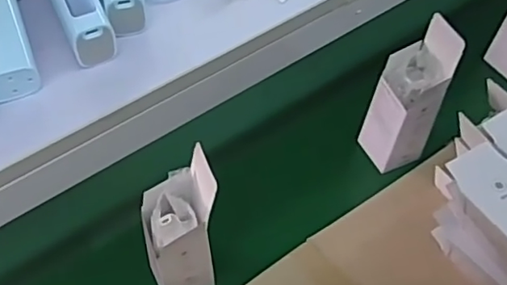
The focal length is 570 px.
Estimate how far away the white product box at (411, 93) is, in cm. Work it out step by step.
Edges: (441, 15), (378, 171)
Real size ≈ 24.5 cm
Size in the image = √((441 − 378)² + (171 − 15)²) = 168 px
Distance = focal length × real size ÷ size in the image = 570 × 24.5 ÷ 168 = 83.1 cm
